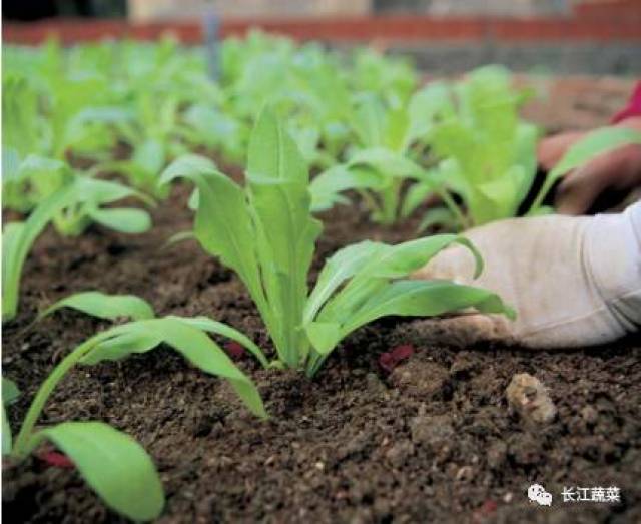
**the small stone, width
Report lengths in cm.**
1.8cm.

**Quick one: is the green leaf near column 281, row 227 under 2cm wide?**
No.

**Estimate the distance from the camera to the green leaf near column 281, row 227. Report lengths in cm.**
57.1cm.

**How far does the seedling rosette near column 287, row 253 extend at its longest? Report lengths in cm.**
18.4cm.

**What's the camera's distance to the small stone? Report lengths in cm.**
55.8cm.

